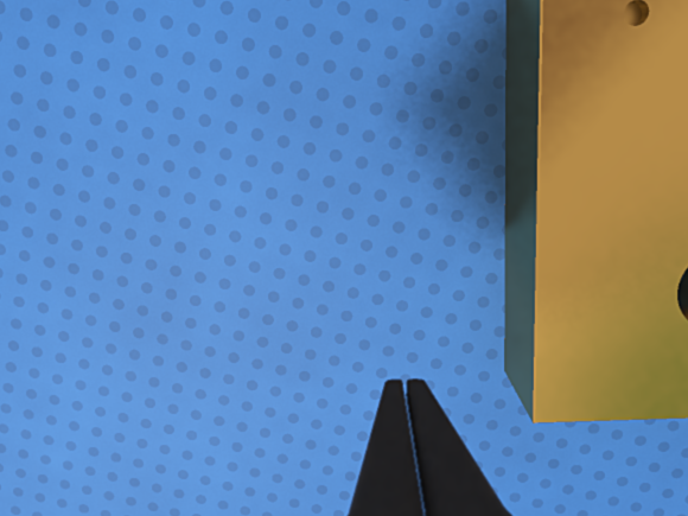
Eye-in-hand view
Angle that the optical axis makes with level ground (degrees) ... 75
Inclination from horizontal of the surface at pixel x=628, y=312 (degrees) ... 0
